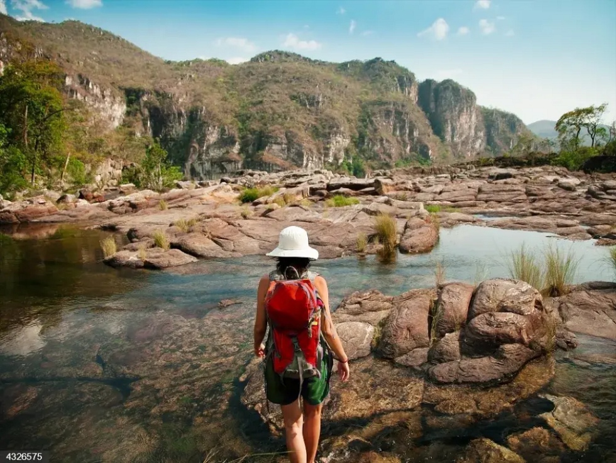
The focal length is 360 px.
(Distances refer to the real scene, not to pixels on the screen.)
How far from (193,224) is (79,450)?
11.2 metres

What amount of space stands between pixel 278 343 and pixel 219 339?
3425mm

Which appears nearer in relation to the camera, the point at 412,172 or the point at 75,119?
the point at 75,119

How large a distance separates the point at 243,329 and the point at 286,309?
3830 millimetres

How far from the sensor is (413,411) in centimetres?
368

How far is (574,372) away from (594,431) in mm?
1030

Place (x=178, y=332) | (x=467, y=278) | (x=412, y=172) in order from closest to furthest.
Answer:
(x=178, y=332) → (x=467, y=278) → (x=412, y=172)

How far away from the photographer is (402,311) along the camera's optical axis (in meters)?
5.27

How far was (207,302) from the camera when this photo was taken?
24.5ft

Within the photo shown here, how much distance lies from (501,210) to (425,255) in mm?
11287

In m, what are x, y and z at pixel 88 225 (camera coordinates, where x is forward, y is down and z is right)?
(19.09, -0.31, -11.49)

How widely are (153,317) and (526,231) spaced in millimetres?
13197

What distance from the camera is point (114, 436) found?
3549 millimetres

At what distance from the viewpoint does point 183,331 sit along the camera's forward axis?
5938 millimetres

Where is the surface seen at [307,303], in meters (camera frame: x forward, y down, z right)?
(2.39, 0.47, -0.01)

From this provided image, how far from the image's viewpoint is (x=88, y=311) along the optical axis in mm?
7047

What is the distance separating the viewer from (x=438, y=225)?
13773 millimetres

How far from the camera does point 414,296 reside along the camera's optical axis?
5812mm

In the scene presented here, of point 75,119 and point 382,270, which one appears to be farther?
point 75,119

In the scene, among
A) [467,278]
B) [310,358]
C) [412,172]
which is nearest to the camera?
[310,358]

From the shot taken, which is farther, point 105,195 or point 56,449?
point 105,195

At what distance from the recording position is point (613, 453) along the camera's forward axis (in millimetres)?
2949

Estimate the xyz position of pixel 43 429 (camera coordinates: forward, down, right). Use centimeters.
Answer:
(367, 200, -267)
